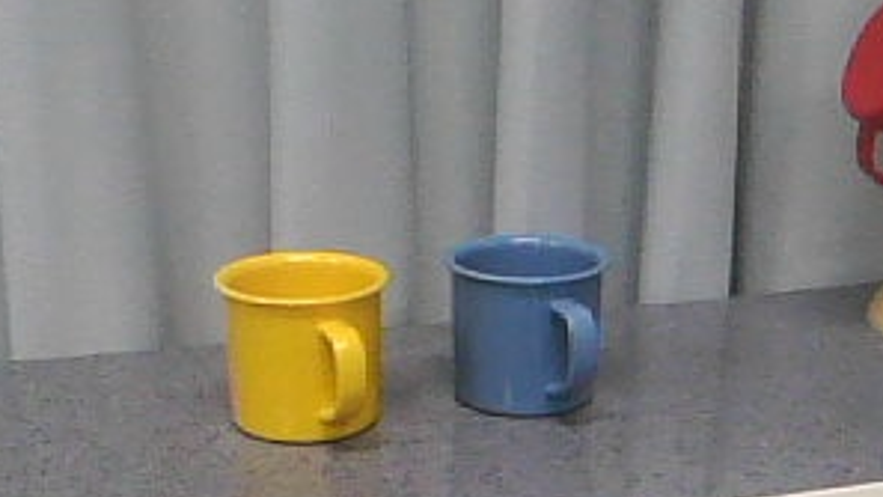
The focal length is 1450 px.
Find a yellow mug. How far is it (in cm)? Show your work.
Position in the image: (304, 308)
Edge pixels: (227, 346), (379, 346)
Apparent size = 379 - 227 = 152 px
True size ≈ 6.8 cm
Depth = focal length × true size / apparent size = 1450 × 6.8 / 152 = 64.9 cm
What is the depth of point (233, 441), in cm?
64.9
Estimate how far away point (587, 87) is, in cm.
78.2
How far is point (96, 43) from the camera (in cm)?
70.7
